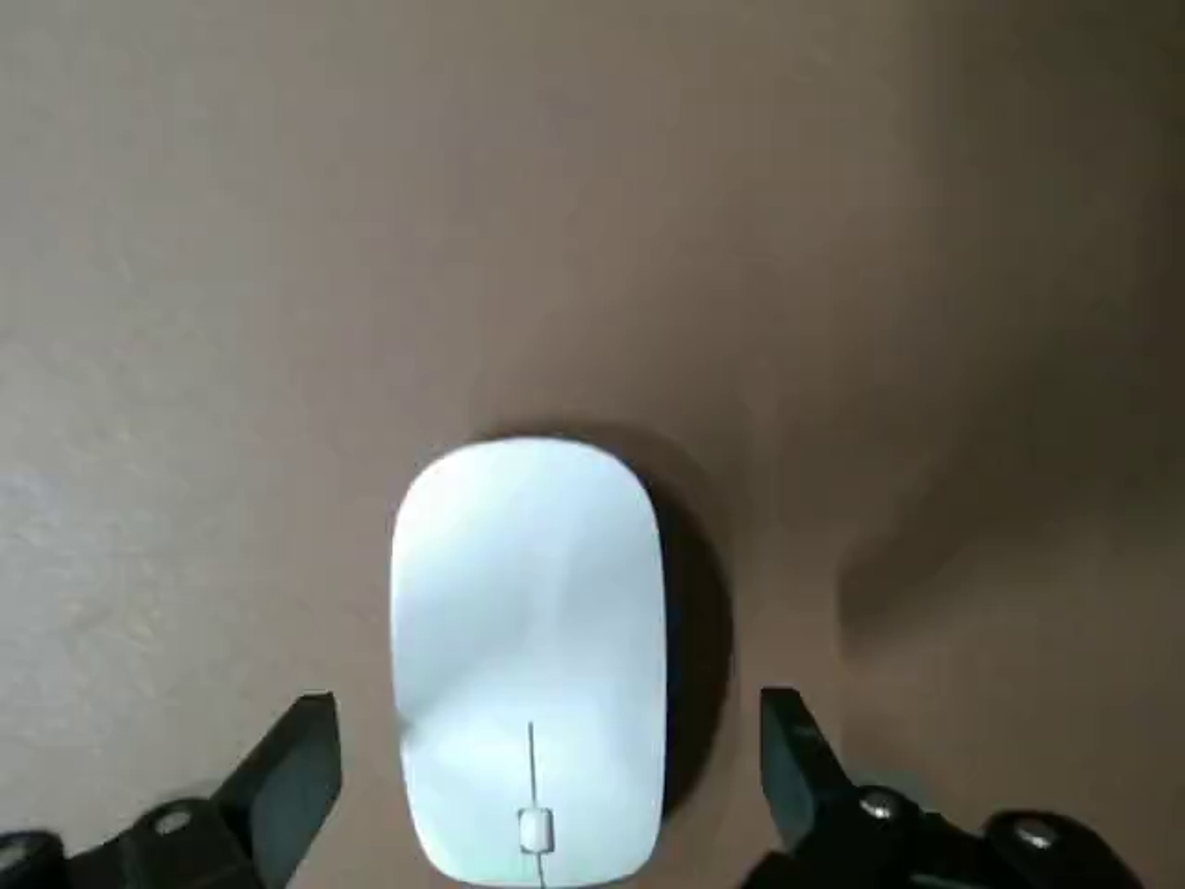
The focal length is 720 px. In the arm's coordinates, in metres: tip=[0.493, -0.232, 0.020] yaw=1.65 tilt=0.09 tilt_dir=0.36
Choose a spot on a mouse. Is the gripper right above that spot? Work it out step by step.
Mouse: pixel (528, 651)
Going straight down, the gripper lands at: (555, 698)
Error right in the picture ≈ -0.005 m
Error up in the picture ≈ 0.013 m
Picture right, in the arm's axes = (cos(yaw), sin(yaw)) = (cos(1.65), sin(1.65)) = (-0.079, 0.997)
Picture up, in the arm's axes = (-sin(yaw), cos(yaw)) = (-0.997, -0.079)
Move = error right · picture right + error up · picture up = -0.005 · (-0.079, 0.997) + 0.013 · (-0.997, -0.079) = (-0.013, -0.006) m
Target = tip + move = (0.493, -0.232) + (-0.013, -0.006) = (0.480, -0.238) m
Length of the move = √((-0.013)² + (-0.006)²) = 0.014 m
Lined up (within 0.02 m)? 0.014 < 0.02, so yes
